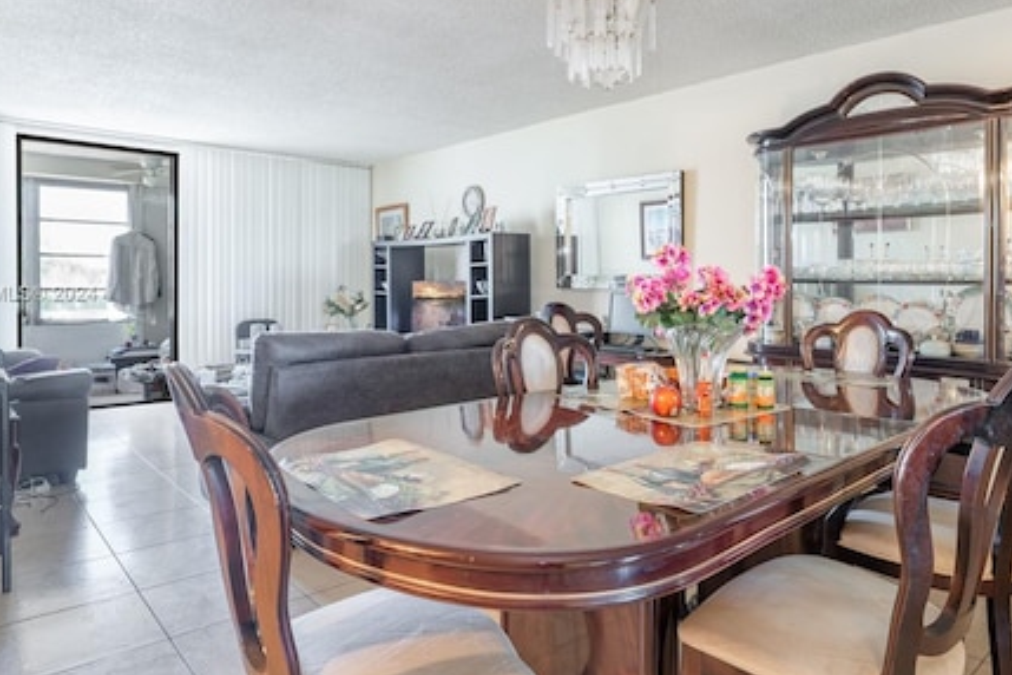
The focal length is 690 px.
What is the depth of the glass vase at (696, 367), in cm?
211.9
